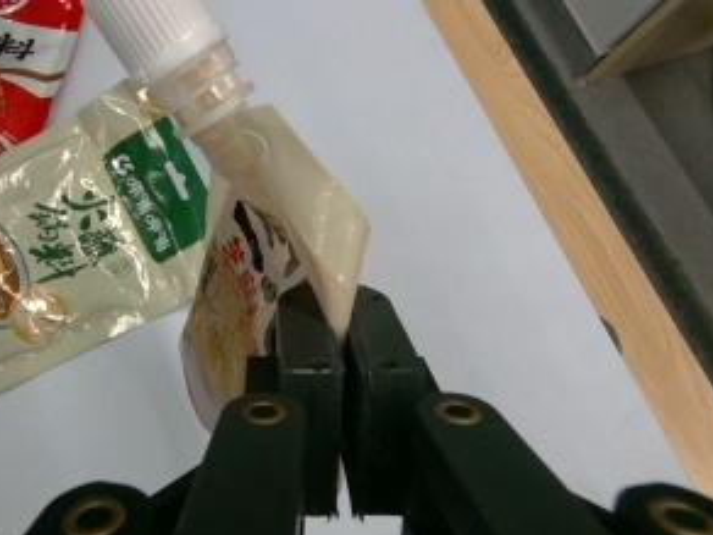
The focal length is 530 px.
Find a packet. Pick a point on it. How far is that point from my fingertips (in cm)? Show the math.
Where the fingertips would meet: pixel (324, 323), depth: about 11.2 cm
Packet: pixel (45, 260), depth: about 29.2 cm
Forward = object depth - fingertip depth = 29.2 - 11.2 = 18.0 cm
Right of the fingertips: about -14.0 cm
Down from the fingertips: about -2.4 cm
Straight-line distance = sqrt(forward^2 + right^2 + down^2) = sqrt(18.0^2 + (-14.0)^2 + (-2.4)^2) = 22.9 cm
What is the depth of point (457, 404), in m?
0.07
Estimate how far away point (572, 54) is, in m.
1.38
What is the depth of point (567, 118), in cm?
133.0
